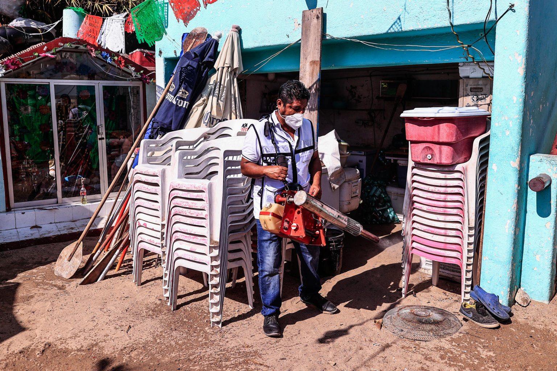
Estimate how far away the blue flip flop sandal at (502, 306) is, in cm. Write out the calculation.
Edges: (470, 290), (511, 310)
True span parallel to the image plane ≈ 40.6 cm
Span in pixels = sqrt((511 - 470)^2 + (310 - 290)^2) = 46 px
Focal length ≈ 450 px
Depth = focal length * true span / span in pixels = 450 * 40.6 / 46 = 397.2 cm
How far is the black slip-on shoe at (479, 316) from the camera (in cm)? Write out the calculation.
Edges: (461, 303), (499, 326)
True span parallel to the image plane ≈ 38.0 cm
Span in pixels = sqrt((499 - 461)^2 + (326 - 303)^2) = 44 px
Depth = focal length * true span / span in pixels = 450 * 38.0 / 44 = 388.6 cm
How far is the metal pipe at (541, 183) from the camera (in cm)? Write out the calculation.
Edges: (530, 189), (550, 176)
True span parallel to the image plane ≈ 20.5 cm
Span in pixels = sqrt((550 - 530)^2 + (189 - 176)^2) = 24 px
Depth = focal length * true span / span in pixels = 450 * 20.5 / 24 = 384.4 cm
